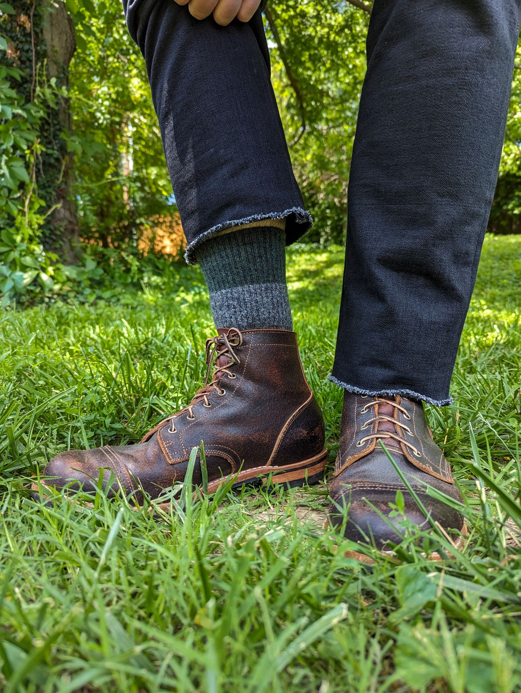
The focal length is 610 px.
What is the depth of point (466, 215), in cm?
55.0
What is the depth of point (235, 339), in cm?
62.7
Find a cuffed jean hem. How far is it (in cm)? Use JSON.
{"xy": [292, 228], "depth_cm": 64.2}
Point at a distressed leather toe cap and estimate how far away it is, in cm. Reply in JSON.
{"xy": [382, 513], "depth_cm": 49.1}
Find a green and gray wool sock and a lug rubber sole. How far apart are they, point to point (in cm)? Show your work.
Green and gray wool sock: pixel (248, 278), depth ≈ 62.3 cm
Lug rubber sole: pixel (245, 476), depth ≈ 61.1 cm
Gap across the image ≈ 20.0 cm
Depth gap = 62.3 - 61.1 = 1.2 cm
Distance = √(gap across the image² + depth gap²) = √(20.0² + 1.2²) = 20.0 cm
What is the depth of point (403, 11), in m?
0.544
